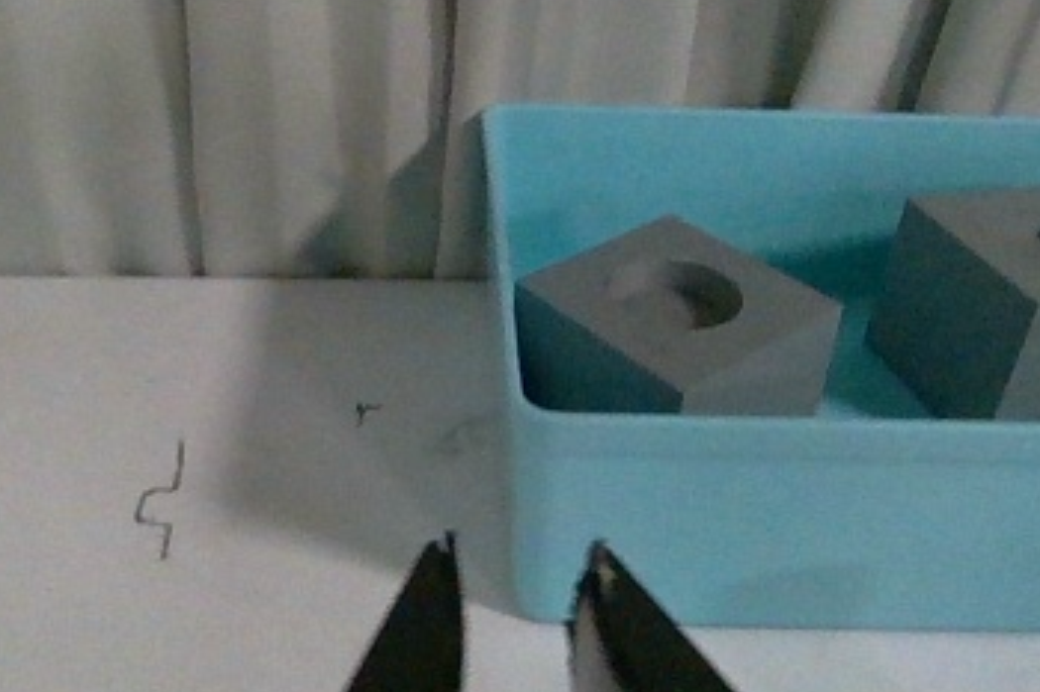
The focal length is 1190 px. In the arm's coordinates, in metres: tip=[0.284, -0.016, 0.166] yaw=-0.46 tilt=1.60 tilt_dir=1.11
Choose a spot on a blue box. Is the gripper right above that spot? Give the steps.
Blue box: at (857, 515)
Where the gripper would land: below the picture
Error right in the picture ~ 0.155 m
Error up in the picture ~ 0.232 m
Picture right, in the arm's axes = (cos(yaw), sin(yaw)) = (cos(-0.46), sin(-0.46)) = (0.896, -0.444)
Picture up, in the arm's axes = (-sin(yaw), cos(yaw)) = (0.444, 0.896)
Move = error right * picture right + error up * picture up = 0.155 * (0.896, -0.444) + 0.232 * (0.444, 0.896) = (0.242, 0.139) m
New position = tip + move = (0.284, -0.016) + (0.242, 0.139) = (0.526, 0.123) m
Length of the move = sqrt(0.242**2 + 0.139**2) = 0.279 m
Lined up (within 0.02 m)? 0.279 >= 0.02, so no
